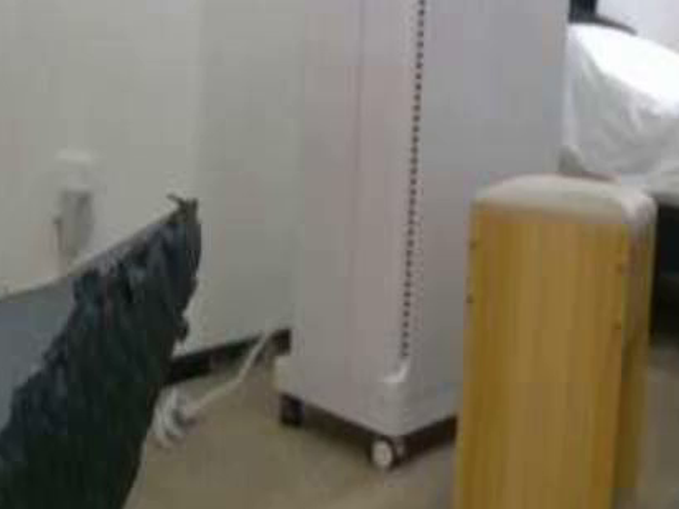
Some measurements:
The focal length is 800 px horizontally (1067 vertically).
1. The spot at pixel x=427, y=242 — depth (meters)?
1.434 m
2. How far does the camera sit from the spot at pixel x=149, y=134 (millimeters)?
1720 mm
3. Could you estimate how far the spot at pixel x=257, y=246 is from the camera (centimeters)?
195.9 cm
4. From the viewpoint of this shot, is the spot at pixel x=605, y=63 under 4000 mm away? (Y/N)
Y
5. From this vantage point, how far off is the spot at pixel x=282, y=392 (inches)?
63.7 in
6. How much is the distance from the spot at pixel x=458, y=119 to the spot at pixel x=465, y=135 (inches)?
1.4 in
